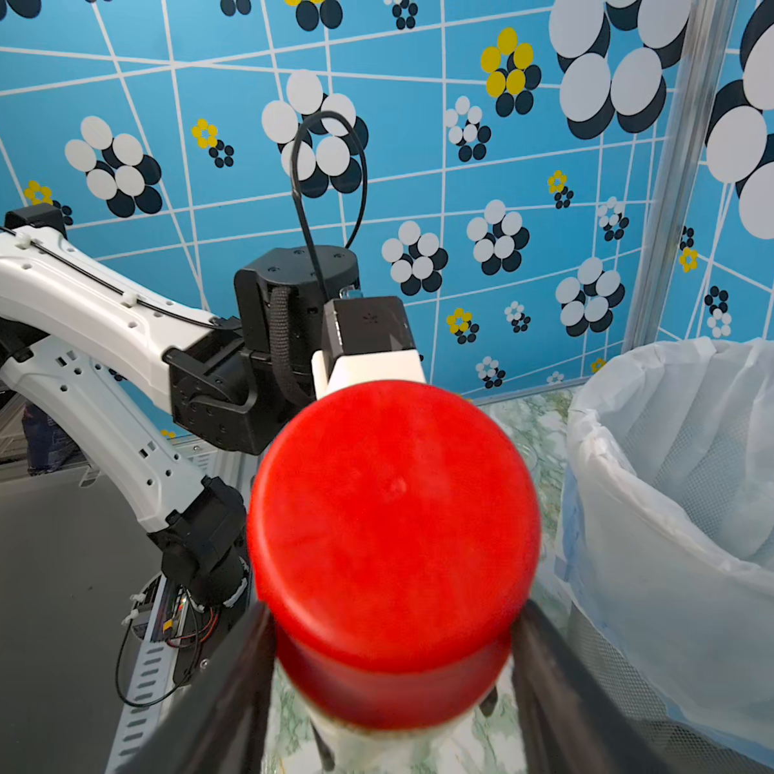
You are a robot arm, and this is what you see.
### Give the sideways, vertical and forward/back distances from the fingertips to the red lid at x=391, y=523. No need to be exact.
Roughly 0 cm to the right, 3 cm up and 0 cm forward.

